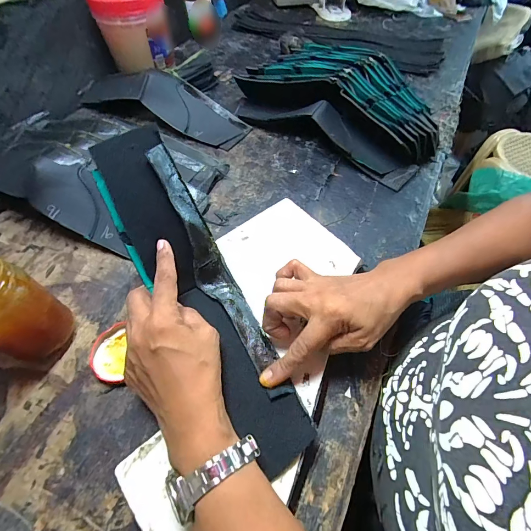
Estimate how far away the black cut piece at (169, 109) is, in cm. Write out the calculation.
Edge pixels: (92, 82), (247, 134)
Actual span ≈ 27.8 cm
Apparent span = √((247 - 92)² + (134 - 82)²) = 163 px
Focal length ≈ 310 px
Depth = focal length · actual span / apparent span = 310 · 27.8 / 163 = 52.9 cm
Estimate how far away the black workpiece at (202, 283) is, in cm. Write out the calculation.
Edge pixels: (112, 138), (290, 468)
Actual span ≈ 34.6 cm
Apparent span = √((290 - 112)² + (468 - 138)²) = 375 px
Depth = focal length · actual span / apparent span = 310 · 34.6 / 375 = 28.6 cm
